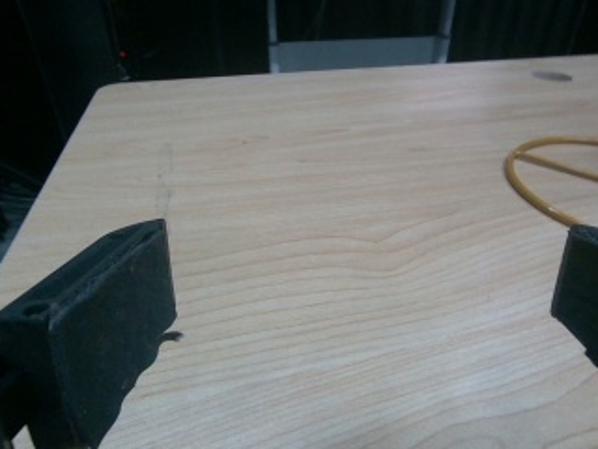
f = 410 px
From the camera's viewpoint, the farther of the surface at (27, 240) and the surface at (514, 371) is the surface at (27, 240).
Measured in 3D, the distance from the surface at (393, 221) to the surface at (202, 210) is 12.1 centimeters.
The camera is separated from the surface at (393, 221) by 24.7 centimeters.
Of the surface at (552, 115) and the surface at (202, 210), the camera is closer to the surface at (202, 210).
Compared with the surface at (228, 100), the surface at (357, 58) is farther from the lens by 132.3 centimeters.
